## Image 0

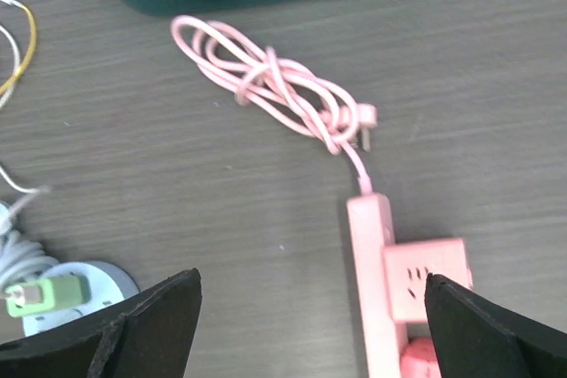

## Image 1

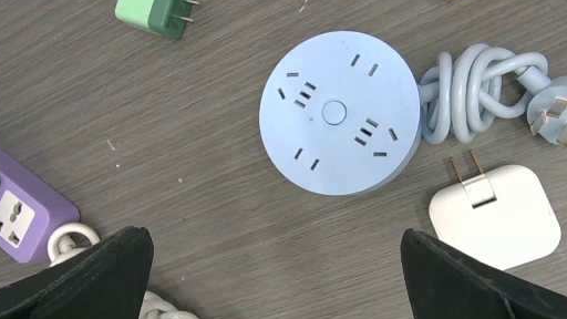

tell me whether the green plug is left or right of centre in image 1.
left

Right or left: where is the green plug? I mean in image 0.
left

